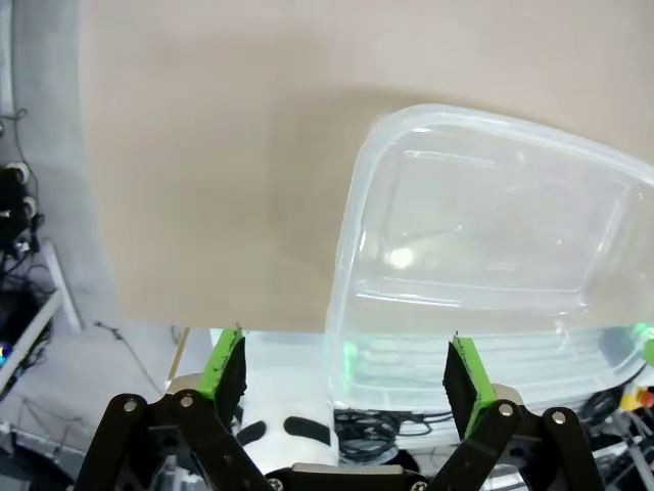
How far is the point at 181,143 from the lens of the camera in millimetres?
254

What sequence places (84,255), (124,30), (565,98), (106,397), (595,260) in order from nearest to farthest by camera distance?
(124,30), (565,98), (595,260), (84,255), (106,397)

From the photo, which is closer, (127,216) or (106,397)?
(127,216)

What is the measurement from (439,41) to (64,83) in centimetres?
130.0

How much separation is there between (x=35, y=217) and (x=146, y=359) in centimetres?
85.6

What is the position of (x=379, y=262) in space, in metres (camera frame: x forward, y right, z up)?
(0.311, 0.044, -0.010)

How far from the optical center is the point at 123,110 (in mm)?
237

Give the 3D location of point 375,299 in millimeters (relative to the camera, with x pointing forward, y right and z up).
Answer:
(330, 44, -43)

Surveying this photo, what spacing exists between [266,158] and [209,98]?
60 millimetres

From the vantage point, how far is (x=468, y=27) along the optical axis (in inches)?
8.49

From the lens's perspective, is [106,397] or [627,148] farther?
[106,397]

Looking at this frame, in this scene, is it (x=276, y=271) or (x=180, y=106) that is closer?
(x=180, y=106)

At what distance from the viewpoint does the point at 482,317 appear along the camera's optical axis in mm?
348

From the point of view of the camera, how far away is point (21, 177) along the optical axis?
3.498 feet

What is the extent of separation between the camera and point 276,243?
0.981ft

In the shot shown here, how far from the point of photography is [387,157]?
0.27 metres

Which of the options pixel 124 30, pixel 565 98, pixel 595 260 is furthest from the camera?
pixel 595 260

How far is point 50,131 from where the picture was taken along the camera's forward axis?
103.1cm

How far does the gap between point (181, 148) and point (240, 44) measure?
0.290ft

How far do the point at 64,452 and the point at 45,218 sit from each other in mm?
2149

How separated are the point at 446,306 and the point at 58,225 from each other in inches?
59.00

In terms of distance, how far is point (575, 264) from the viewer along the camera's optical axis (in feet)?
1.05

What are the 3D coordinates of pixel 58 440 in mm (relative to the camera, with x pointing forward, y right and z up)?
(2109, -2137, -1507)
